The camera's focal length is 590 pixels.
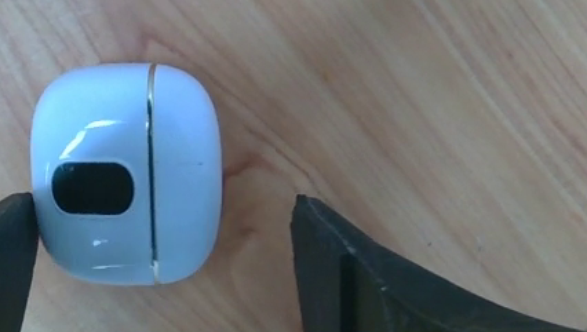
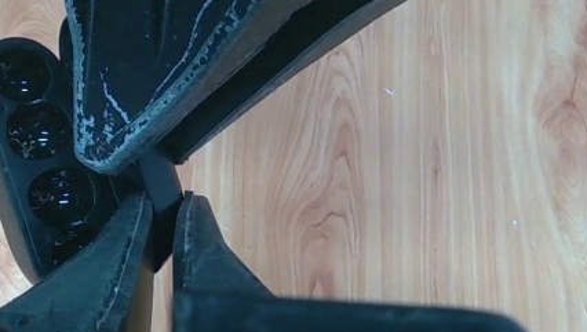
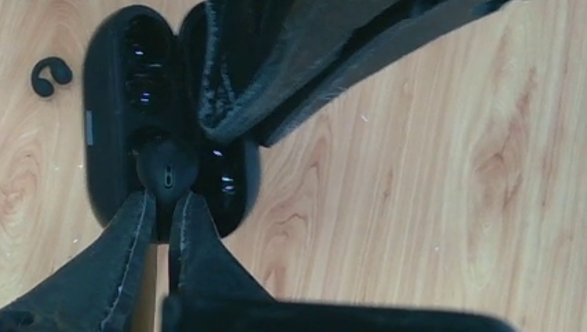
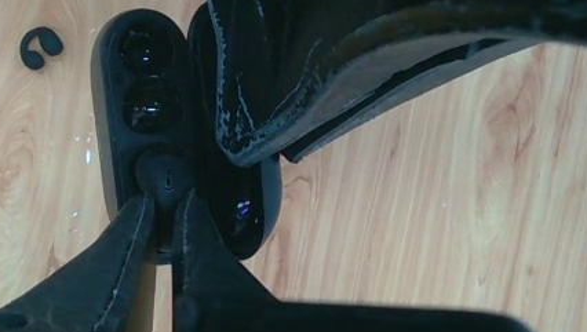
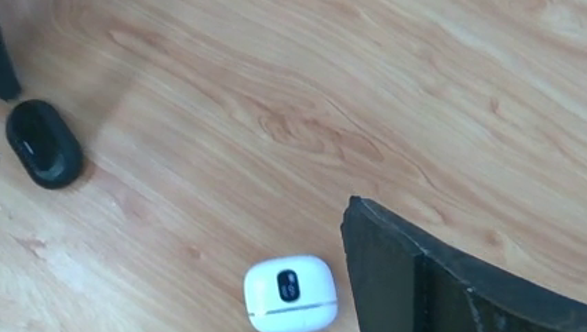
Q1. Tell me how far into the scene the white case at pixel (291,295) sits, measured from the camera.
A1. 356 mm

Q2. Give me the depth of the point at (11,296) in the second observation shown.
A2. 333 mm

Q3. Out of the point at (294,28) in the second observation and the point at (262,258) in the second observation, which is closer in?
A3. the point at (294,28) in the second observation

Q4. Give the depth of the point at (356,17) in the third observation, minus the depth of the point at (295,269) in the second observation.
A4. -288 mm

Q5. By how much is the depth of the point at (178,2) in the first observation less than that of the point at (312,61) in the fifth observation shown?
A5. 260 mm

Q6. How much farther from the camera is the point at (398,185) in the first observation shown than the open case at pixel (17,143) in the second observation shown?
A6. 27 mm

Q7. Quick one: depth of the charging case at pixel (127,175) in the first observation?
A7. 126 mm

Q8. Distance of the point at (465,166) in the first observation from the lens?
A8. 162 mm

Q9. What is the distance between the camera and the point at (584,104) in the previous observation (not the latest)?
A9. 568 mm

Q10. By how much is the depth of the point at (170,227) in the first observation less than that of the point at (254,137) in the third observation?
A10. 27 mm

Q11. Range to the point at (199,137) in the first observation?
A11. 130 mm

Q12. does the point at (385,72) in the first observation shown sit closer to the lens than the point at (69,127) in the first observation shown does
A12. no

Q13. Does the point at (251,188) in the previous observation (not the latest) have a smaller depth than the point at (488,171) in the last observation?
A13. yes

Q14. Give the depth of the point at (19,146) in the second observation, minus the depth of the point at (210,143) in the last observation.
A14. -259 mm

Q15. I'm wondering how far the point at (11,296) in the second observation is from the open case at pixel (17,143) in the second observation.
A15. 239 mm

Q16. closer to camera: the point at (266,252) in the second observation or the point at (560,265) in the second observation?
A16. the point at (266,252) in the second observation

